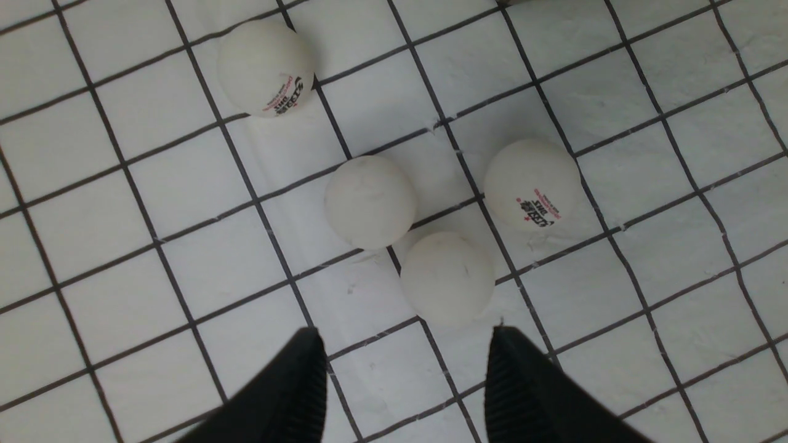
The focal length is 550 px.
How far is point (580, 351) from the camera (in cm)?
25.6
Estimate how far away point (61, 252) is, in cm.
24.7
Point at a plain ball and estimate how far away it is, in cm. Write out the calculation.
Pixel: (447, 278)
Endpoints: (415, 243), (479, 315)
Size in the image = √((479 − 415)² + (315 − 243)²) = 96 px
Physical size ≈ 3.9 cm
Distance = focal length × physical size ÷ size in the image = 550 × 3.9 ÷ 96 = 22.3 cm
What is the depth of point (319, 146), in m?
0.26
